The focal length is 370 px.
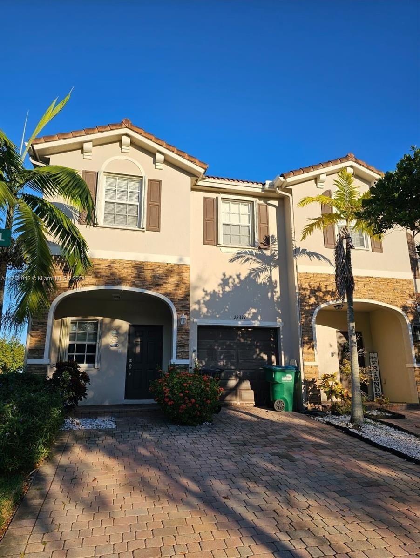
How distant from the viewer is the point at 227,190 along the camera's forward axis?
11789mm

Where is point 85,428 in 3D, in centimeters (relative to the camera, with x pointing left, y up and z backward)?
(262, -317, -770)

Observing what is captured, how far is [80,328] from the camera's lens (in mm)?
11062

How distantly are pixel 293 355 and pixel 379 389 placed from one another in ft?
12.4

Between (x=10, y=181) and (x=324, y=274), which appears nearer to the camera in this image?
(x=10, y=181)

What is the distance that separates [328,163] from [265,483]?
10.2 metres

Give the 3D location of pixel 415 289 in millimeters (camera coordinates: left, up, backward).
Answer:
(-6918, -368, -12289)

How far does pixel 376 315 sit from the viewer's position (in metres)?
12.9

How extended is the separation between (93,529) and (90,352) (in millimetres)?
7468

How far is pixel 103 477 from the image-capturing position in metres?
5.28

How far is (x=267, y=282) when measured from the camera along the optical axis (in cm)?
1152

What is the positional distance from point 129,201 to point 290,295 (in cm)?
568

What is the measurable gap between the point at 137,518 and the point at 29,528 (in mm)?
1128

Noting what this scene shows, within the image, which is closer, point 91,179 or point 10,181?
point 10,181

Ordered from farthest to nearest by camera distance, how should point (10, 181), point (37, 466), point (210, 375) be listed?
point (210, 375)
point (10, 181)
point (37, 466)

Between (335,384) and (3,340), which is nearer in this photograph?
(335,384)

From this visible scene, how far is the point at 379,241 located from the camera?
11969mm

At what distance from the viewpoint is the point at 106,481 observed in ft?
16.9

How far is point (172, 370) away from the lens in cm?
911

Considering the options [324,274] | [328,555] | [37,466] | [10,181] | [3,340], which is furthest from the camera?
[3,340]

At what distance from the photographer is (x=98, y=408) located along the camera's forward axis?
9.63 meters

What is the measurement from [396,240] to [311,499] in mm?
10009

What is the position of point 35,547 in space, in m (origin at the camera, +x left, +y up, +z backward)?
(1.70, -2.61, -3.55)
